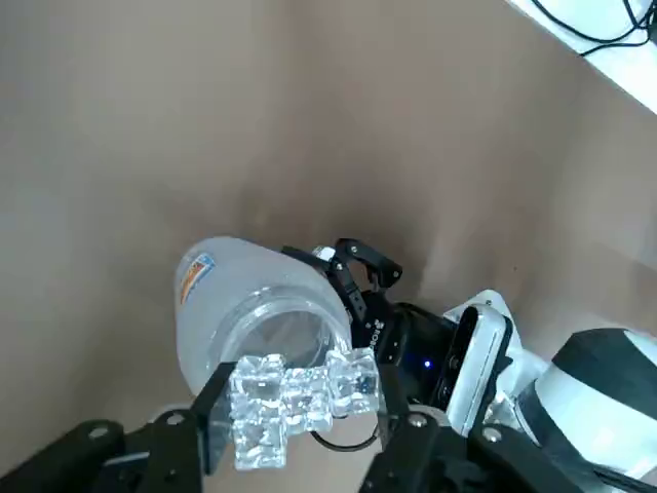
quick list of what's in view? A translucent jar, some clear ice-like cubes, black gripper parts, a white and black robot arm, some electronics with a blue light, and black cables on a brown surface.
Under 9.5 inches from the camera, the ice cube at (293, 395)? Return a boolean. True
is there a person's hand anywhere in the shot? No, there's no hand in the shot.
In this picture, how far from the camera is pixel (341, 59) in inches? Its depth is about 16.5 inches.
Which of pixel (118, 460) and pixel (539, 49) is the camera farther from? Pixel (539, 49) is farther.
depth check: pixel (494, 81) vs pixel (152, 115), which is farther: Looks like pixel (494, 81).
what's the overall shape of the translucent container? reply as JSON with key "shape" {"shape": "cylindrical"}
